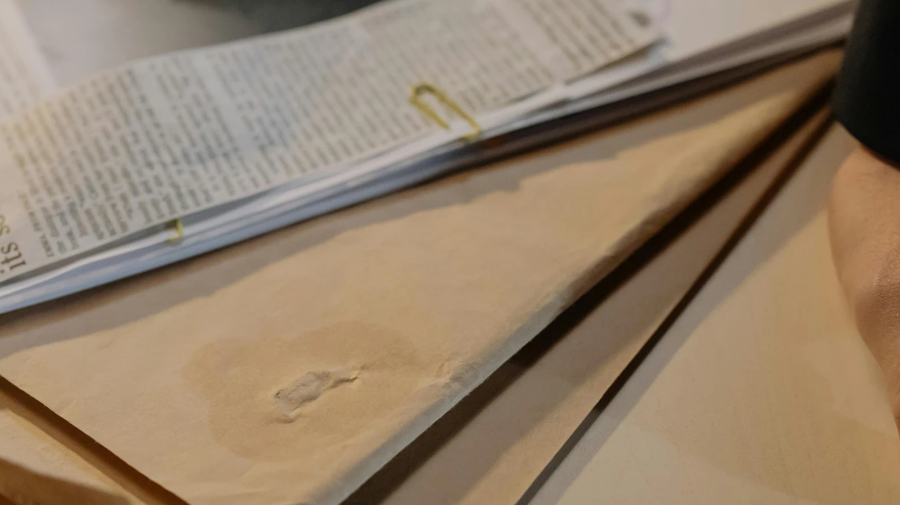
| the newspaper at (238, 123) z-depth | 39.3 centimetres. |
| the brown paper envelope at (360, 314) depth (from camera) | 35.7 centimetres. |
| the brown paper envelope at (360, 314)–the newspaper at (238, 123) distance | 7.9 centimetres. |
